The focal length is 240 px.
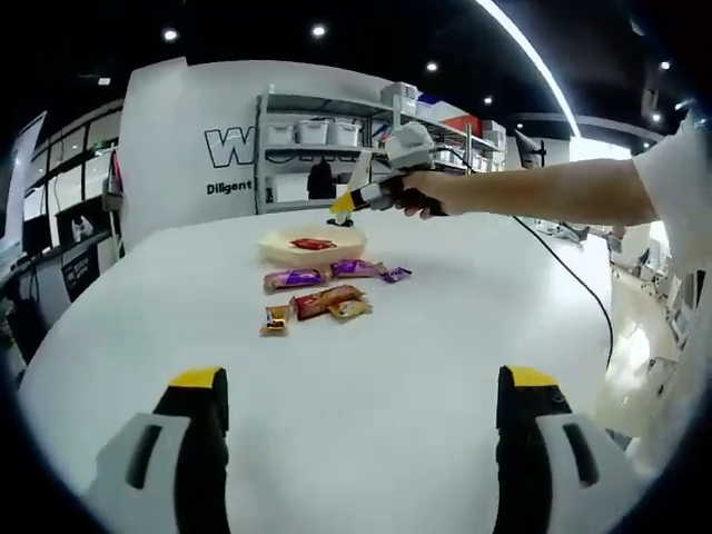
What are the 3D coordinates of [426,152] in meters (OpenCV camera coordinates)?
(0.096, -0.168, 0.304)

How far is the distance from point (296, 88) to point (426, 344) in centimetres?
333.9

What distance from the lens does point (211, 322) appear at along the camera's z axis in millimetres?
217

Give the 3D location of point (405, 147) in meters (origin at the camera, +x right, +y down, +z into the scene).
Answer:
(0.067, -0.180, 0.313)

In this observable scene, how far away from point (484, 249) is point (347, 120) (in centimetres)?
304.1

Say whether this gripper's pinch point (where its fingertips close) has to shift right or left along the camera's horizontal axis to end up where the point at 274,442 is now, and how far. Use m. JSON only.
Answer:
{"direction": "left", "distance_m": 0.049}

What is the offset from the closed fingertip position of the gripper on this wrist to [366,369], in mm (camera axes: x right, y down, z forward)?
(7, 29, 46)

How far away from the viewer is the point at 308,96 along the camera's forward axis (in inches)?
75.56

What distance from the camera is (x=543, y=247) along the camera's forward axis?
573 mm

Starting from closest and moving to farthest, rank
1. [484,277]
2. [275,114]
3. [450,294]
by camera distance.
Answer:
[450,294], [484,277], [275,114]

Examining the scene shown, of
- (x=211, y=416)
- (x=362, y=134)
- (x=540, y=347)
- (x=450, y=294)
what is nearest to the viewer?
(x=211, y=416)

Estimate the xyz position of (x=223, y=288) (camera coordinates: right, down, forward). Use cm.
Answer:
(-19.7, 3.0, 29.5)

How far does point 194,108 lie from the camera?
1715mm

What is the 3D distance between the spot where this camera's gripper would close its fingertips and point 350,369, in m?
0.054

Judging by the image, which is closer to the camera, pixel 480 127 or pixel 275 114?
pixel 275 114

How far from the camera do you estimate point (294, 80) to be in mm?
2261

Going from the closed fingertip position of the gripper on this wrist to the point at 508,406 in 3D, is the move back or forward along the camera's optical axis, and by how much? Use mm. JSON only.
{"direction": "back", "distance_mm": 57}

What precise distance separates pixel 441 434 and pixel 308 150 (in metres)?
2.810

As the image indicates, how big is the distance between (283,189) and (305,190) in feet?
0.903

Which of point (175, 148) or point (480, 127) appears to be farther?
point (480, 127)

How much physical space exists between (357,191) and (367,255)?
13.2 cm

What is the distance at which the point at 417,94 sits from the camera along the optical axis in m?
2.507

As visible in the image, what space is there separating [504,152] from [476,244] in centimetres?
522.0

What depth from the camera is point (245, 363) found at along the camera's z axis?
16.7cm

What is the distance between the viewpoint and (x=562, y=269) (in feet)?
1.269

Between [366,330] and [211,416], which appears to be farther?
[366,330]

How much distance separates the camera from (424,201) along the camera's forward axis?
1.133ft
